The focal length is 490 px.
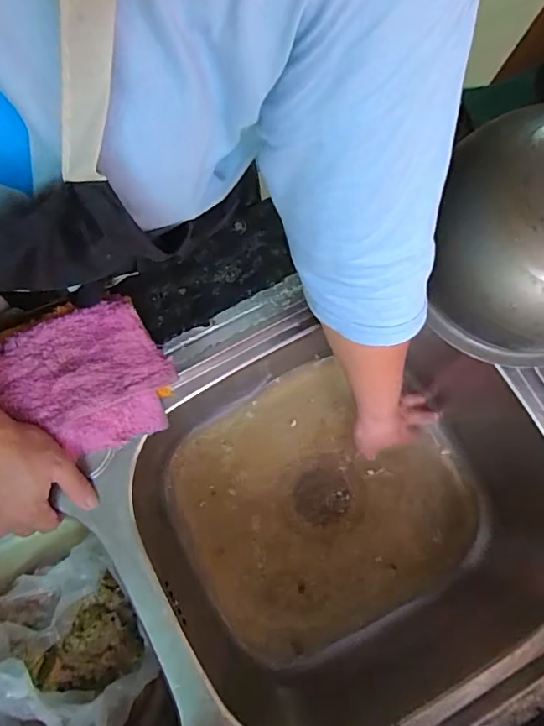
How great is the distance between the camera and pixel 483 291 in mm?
422

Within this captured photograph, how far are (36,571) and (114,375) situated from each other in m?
0.297

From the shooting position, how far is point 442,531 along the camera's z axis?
62.9 centimetres

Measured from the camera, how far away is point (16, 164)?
0.226 m

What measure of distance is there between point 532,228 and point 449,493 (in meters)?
0.369

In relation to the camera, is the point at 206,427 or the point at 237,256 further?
the point at 206,427

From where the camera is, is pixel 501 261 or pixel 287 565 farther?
pixel 287 565

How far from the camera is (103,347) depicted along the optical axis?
17.00 inches

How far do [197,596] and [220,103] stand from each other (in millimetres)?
535

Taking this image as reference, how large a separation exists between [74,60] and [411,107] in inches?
6.32

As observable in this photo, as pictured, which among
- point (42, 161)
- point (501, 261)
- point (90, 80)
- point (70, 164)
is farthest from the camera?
point (501, 261)

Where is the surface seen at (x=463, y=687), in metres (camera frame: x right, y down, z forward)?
(0.169, 0.290, 0.449)

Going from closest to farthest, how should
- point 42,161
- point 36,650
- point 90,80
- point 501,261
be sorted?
point 90,80 < point 42,161 < point 501,261 < point 36,650

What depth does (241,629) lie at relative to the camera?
575 millimetres

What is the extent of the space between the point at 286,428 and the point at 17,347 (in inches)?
13.70

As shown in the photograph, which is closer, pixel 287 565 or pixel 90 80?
pixel 90 80

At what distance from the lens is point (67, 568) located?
0.523m

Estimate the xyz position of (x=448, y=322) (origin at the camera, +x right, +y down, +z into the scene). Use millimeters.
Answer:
(166, -38, 480)

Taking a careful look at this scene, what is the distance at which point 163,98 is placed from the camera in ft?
0.686

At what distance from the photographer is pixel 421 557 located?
0.618 metres

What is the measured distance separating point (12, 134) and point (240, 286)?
0.290m

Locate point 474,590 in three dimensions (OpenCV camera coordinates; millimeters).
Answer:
(232, 263, 584)

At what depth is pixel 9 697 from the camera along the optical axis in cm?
45.6
